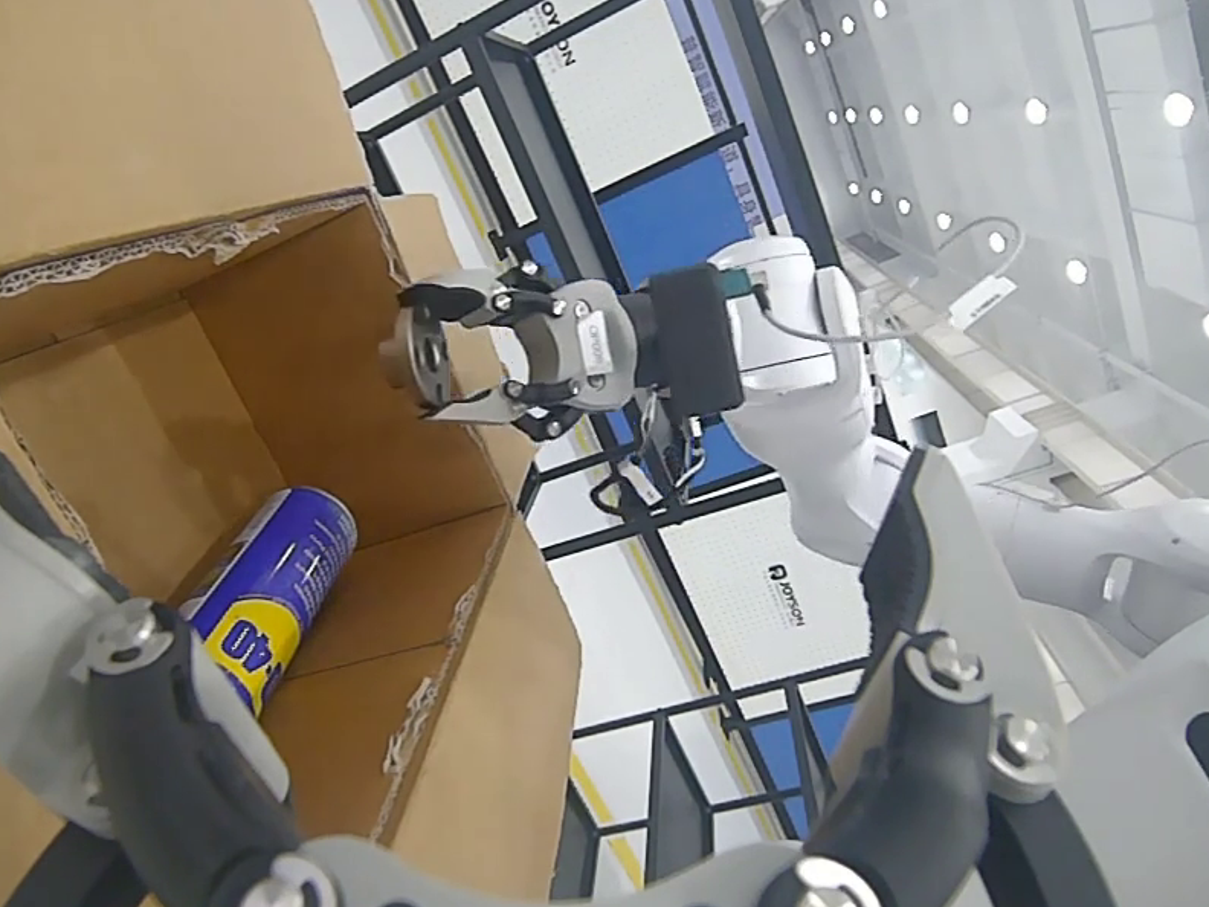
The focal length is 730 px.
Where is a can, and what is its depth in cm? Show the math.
Pixel: (254, 611)
Endpoints: (223, 561), (315, 617)
Apparent span = sqrt((315 - 223)^2 + (617 - 561)^2) = 108 px
True span: about 5.8 cm
Depth = focal length * true span / apparent span = 730 * 5.8 / 108 = 39.2 cm
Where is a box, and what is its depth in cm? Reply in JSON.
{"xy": [104, 129], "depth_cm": 23.4}
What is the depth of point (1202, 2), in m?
3.715
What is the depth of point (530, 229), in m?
3.141
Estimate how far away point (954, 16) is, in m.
5.059
